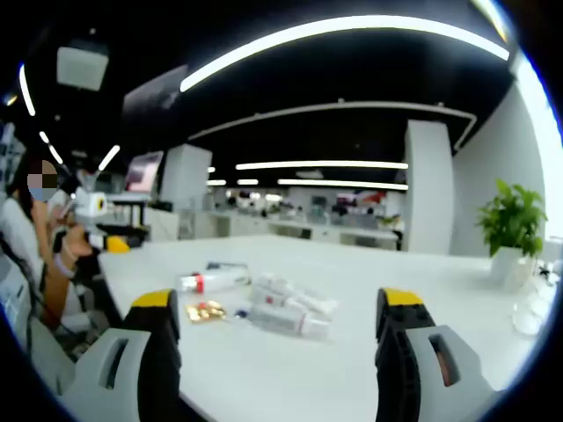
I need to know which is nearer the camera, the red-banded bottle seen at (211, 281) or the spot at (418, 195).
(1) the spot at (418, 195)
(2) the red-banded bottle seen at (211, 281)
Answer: 2
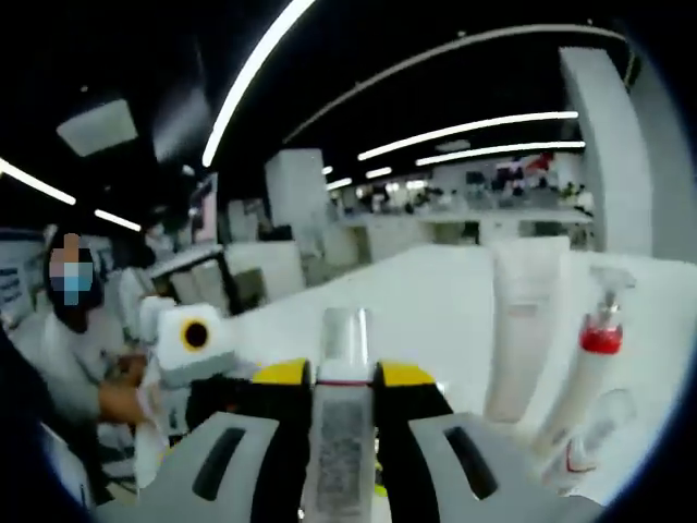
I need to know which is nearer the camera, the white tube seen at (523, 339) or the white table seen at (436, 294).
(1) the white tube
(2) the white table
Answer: 1
